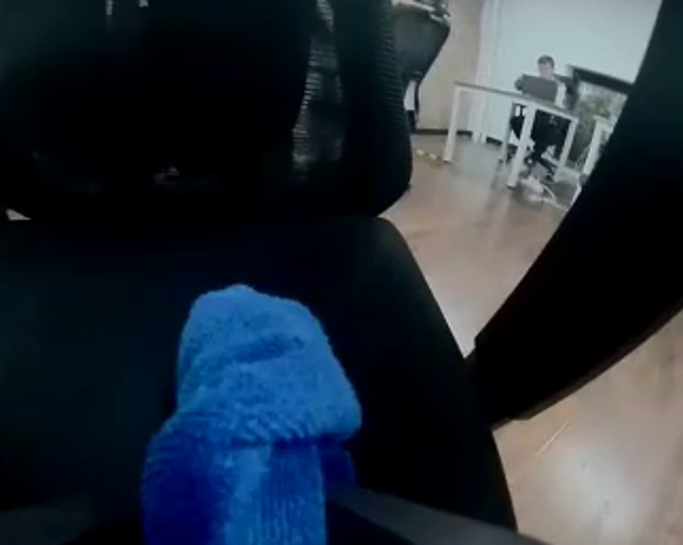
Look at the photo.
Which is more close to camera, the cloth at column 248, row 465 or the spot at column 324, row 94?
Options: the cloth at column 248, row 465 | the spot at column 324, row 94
the cloth at column 248, row 465

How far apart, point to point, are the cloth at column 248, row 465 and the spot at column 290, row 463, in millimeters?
10 mm

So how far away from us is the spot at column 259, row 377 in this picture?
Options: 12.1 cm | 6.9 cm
6.9 cm

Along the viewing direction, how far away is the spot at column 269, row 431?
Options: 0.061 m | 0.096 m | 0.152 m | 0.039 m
0.061 m

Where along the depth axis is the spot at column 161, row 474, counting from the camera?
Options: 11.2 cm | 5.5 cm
5.5 cm

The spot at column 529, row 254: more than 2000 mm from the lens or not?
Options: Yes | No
No

